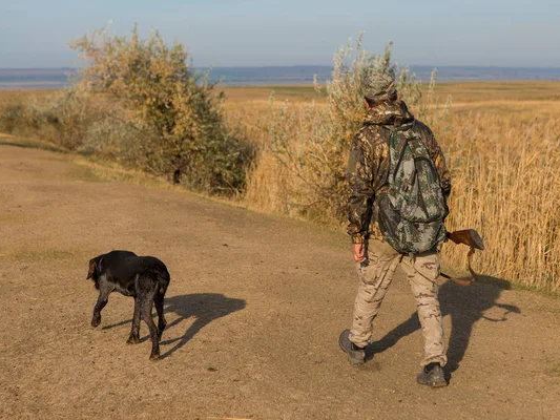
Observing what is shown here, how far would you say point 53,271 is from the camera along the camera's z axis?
850cm

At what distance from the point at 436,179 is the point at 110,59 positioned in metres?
14.4

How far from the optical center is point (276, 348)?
6.04 meters

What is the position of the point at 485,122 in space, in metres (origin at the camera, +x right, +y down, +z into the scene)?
(6.35, -2.71, 20.92)

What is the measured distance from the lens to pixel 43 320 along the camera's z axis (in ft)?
22.1

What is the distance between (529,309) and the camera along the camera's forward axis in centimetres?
760

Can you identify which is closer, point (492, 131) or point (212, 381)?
point (212, 381)

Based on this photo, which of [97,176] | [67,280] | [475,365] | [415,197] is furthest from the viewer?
[97,176]

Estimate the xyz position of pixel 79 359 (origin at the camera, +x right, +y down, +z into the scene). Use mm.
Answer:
(-1691, 1262, 5777)

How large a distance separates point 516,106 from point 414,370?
44532 millimetres

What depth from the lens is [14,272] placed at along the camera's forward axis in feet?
27.6

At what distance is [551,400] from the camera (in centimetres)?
524

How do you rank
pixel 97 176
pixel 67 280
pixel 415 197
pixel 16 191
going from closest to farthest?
pixel 415 197
pixel 67 280
pixel 16 191
pixel 97 176

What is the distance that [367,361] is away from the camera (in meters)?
5.80

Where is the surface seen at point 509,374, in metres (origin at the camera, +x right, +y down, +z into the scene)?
(1.92, 1.38, 5.70)

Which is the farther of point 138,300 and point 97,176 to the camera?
point 97,176

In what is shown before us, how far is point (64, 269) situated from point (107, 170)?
9.83 m

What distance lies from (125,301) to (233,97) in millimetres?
71831

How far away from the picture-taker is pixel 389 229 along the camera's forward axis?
4.97 m

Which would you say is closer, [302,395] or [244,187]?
[302,395]

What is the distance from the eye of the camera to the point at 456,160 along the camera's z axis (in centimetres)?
1264

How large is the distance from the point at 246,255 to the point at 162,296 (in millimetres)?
3601

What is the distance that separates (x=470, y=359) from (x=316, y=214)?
729 centimetres
